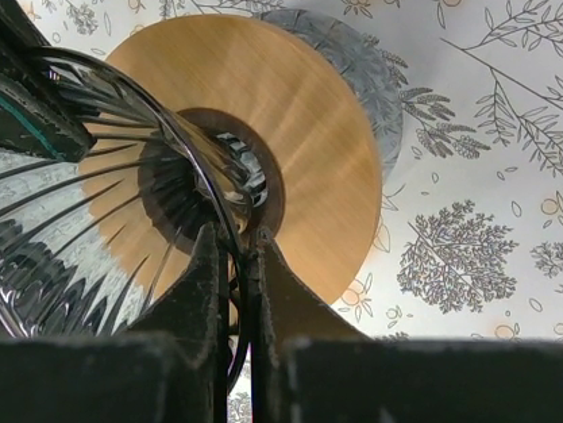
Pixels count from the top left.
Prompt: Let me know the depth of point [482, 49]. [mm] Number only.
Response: 240

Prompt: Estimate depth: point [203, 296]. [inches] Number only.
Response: 3.8

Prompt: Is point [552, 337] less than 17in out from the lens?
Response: yes

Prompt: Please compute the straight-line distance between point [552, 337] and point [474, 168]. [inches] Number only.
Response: 3.8

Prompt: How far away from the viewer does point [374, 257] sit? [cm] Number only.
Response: 29.6

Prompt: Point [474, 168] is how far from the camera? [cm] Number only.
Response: 26.0

